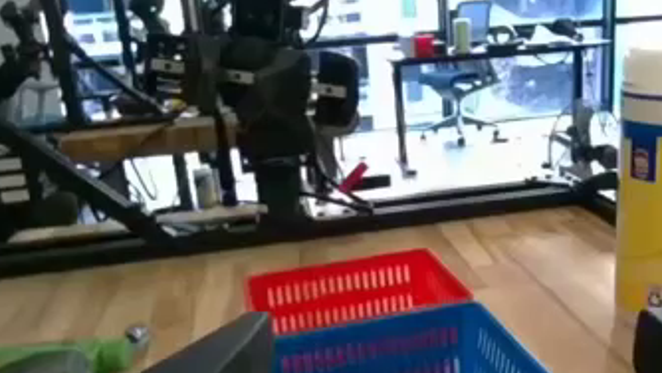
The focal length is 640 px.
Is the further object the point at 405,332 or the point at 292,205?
the point at 292,205

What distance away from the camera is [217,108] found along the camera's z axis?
0.576 m

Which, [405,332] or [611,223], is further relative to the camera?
[611,223]

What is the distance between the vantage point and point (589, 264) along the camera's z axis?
60.4 cm

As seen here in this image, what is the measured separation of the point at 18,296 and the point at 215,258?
0.640ft

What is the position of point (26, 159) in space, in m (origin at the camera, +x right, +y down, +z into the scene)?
(-0.318, -0.026, 0.726)

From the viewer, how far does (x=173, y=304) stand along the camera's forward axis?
24.55 inches

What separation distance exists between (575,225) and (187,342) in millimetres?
443

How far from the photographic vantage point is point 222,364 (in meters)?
0.084

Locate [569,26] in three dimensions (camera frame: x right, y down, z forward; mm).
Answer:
(1480, -988, 3939)

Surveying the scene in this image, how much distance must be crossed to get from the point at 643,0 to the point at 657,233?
4.129 m

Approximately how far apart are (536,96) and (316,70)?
144.22 inches

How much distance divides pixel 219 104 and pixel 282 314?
19.4cm

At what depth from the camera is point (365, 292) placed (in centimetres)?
52.3

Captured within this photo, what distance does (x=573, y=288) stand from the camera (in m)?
0.558

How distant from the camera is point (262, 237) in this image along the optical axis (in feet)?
2.516

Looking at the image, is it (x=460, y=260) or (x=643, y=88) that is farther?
(x=460, y=260)

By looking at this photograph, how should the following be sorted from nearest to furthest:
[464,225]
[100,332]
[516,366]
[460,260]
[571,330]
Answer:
[516,366]
[571,330]
[100,332]
[460,260]
[464,225]

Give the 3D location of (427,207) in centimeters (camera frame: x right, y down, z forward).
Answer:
(11.8, 2.6, 78.3)

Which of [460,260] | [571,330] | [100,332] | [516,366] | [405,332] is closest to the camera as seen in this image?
[516,366]

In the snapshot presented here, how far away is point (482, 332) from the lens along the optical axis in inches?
16.07

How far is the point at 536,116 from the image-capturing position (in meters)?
4.012

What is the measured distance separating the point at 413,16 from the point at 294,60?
11.594 feet
